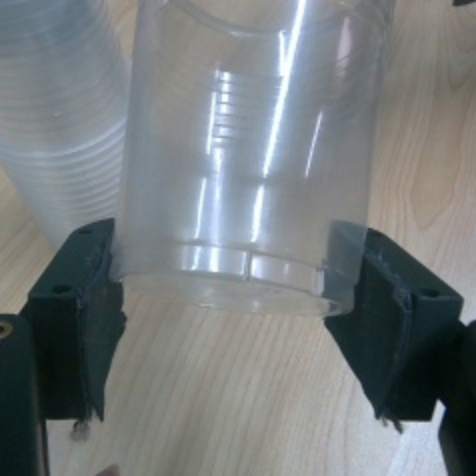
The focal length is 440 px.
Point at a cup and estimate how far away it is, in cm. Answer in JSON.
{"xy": [241, 215], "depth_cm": 7.8}
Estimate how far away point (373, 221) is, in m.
0.245
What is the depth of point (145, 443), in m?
0.191
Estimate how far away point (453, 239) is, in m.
0.234
